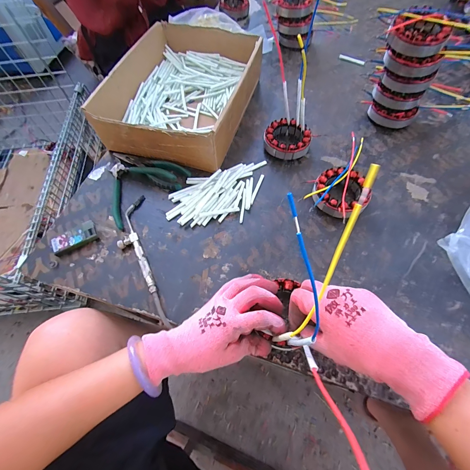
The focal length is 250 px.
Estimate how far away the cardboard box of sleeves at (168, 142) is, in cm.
51.0
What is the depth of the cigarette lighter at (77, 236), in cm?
40.3
